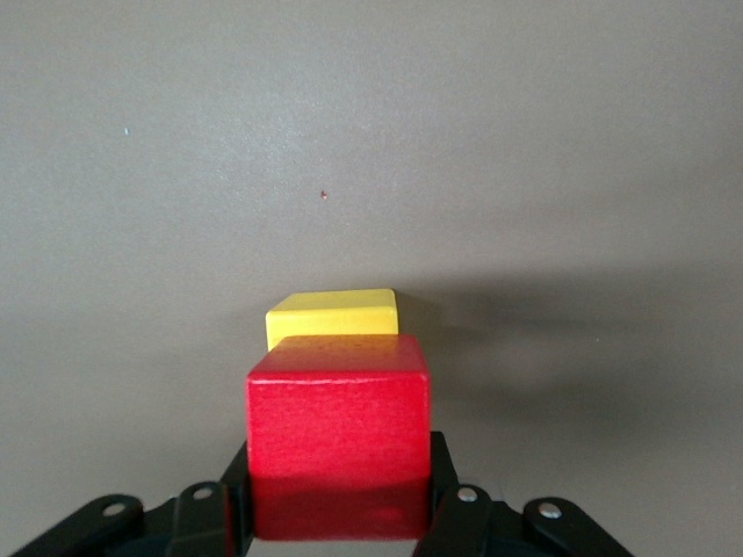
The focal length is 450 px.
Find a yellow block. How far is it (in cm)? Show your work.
Pixel: (333, 316)
Opposite edges: (266, 324), (396, 307)
Apparent size = sqrt((396 - 266)**2 + (324 - 307)**2) = 131 px
Physical size ~ 4.9 cm
Depth = focal length * physical size / apparent size = 450 * 4.9 / 131 = 16.8 cm
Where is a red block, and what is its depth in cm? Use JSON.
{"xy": [337, 435], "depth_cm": 12.3}
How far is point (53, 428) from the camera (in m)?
0.227
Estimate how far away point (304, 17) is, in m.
0.195
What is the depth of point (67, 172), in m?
0.207
